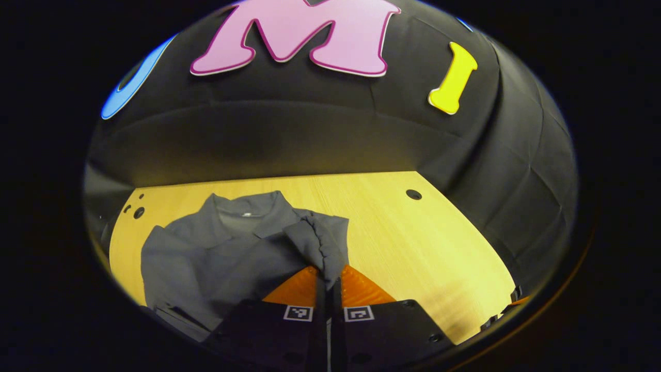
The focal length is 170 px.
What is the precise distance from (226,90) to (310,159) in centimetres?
26.6

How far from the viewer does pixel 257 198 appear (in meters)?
0.35

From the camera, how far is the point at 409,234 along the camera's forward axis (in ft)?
1.06

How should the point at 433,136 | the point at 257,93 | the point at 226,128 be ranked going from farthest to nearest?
the point at 433,136 > the point at 226,128 > the point at 257,93

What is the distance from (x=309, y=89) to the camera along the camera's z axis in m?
0.23

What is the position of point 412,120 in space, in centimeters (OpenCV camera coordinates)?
(20.4, -19.7, 34.0)

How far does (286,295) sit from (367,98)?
35.7 centimetres

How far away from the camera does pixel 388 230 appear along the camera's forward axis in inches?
12.93

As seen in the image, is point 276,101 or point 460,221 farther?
point 460,221

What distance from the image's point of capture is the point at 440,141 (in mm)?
424

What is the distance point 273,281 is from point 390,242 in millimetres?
231

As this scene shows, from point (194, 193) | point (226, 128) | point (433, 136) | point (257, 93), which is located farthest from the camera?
point (433, 136)

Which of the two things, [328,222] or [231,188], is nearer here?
[328,222]

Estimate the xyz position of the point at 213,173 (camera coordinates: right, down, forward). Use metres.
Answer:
(-0.309, -0.049, 0.356)

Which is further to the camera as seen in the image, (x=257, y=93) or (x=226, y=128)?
(x=226, y=128)

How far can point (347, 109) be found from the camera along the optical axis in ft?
0.96

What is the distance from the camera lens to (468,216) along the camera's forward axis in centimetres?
47.1

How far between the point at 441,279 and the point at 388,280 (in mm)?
122

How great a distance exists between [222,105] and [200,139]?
104 millimetres

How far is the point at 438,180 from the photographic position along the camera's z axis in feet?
1.87

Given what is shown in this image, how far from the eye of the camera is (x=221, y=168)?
13.76 inches

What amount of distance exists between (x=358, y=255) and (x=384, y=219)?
0.399 ft

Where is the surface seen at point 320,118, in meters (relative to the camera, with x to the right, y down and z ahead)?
(-0.019, -0.159, 0.296)
